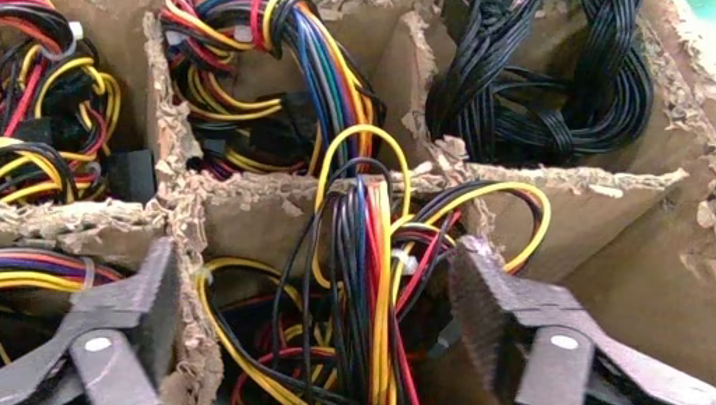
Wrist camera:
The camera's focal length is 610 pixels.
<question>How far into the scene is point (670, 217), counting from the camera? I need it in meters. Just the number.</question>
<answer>0.237</answer>
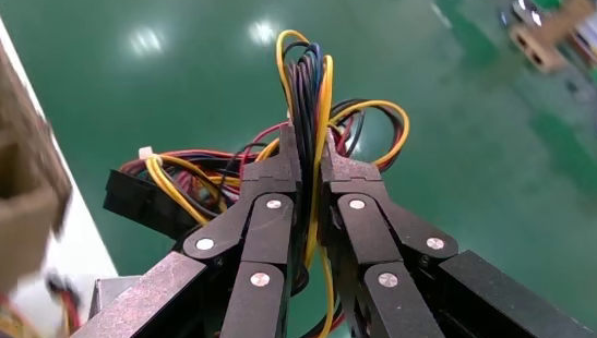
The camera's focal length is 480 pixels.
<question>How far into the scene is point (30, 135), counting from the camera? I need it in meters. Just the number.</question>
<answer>0.450</answer>
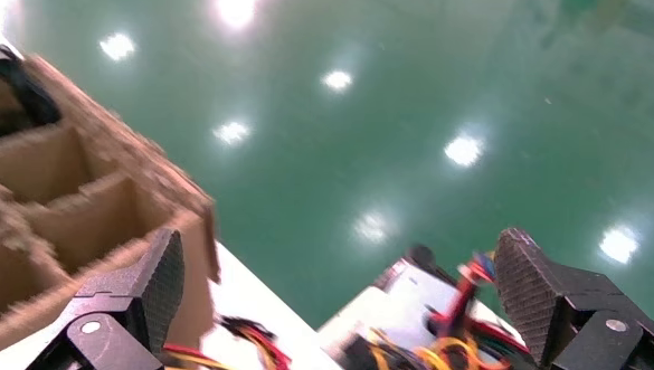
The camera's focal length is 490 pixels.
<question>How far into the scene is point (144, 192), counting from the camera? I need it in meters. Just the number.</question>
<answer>0.391</answer>
